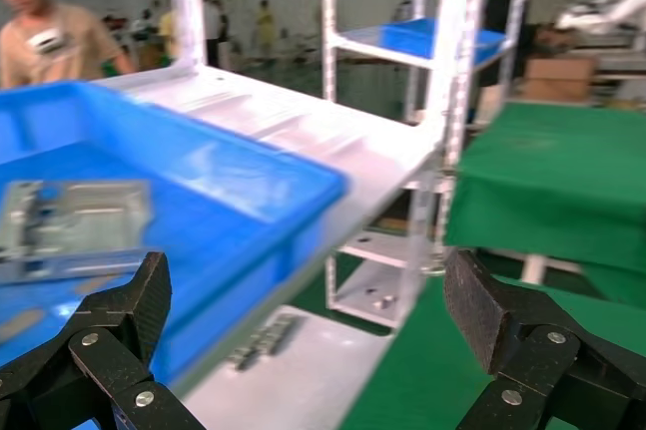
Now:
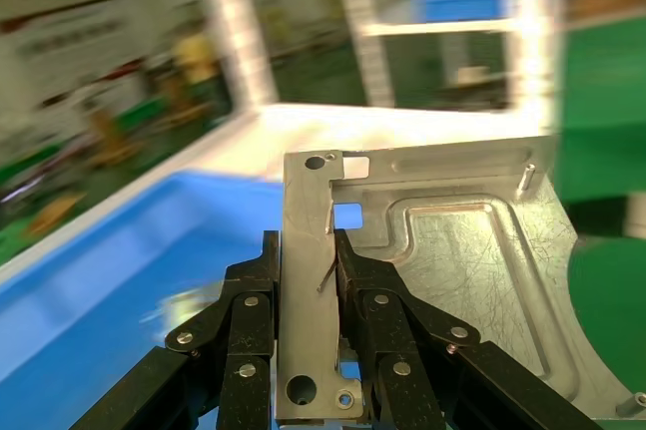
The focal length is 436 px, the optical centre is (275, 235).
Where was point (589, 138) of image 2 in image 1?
[497, 191]
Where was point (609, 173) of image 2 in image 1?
[506, 227]
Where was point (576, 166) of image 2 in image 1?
[481, 214]
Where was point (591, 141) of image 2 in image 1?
[498, 194]
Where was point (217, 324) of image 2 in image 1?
on the gripper
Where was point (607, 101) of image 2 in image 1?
[519, 163]
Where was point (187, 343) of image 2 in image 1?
on the gripper
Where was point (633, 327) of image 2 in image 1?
[470, 344]
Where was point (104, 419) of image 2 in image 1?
on the gripper
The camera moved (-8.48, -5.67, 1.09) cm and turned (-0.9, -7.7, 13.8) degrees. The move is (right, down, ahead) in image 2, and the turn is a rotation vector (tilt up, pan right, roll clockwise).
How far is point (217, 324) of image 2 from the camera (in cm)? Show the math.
In image 1: it moves with the camera, so can't triangulate
Estimated depth ≈ 11.3 cm
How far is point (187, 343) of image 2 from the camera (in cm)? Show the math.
In image 1: it moves with the camera, so can't triangulate
Estimated depth ≈ 10.6 cm
